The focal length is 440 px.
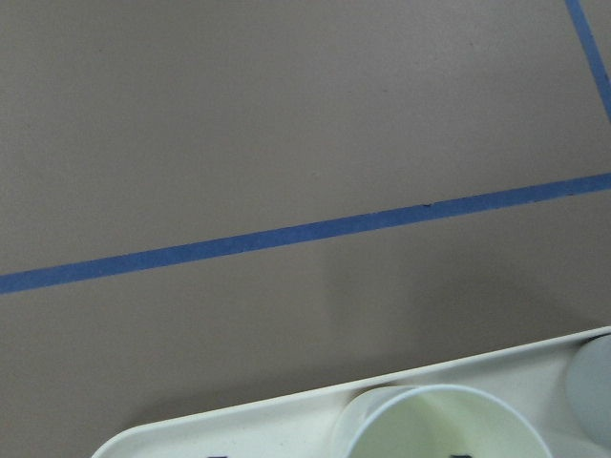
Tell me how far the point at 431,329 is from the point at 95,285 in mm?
181

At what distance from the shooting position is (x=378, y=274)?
0.245 metres

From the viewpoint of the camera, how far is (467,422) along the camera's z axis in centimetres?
22.6

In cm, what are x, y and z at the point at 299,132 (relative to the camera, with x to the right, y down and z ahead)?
(-0.4, -5.9, 26.2)

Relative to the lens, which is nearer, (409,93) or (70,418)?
(70,418)

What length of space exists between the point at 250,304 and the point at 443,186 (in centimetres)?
13.0

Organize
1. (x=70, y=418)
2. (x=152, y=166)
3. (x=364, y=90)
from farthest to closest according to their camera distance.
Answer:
(x=364, y=90) > (x=152, y=166) > (x=70, y=418)

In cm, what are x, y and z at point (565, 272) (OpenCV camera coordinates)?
(14.8, 2.3, 25.2)

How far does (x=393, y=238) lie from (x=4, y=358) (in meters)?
0.213

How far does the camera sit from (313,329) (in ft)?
0.774

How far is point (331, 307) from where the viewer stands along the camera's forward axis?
0.785 ft

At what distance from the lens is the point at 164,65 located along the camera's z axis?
0.875 ft

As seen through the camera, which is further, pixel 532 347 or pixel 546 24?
pixel 546 24

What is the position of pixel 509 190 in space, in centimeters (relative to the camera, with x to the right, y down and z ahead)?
(12.0, -2.4, 26.2)

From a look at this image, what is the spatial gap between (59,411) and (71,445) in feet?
0.056

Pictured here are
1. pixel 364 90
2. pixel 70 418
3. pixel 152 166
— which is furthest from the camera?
pixel 364 90

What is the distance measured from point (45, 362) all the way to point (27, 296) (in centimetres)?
3.6

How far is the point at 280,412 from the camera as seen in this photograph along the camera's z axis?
0.729 feet

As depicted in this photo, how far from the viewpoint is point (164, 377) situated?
0.225 metres

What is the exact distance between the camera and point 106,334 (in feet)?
0.750

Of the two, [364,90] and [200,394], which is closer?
[200,394]

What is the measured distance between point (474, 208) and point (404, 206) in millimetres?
42

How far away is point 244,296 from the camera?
238 mm
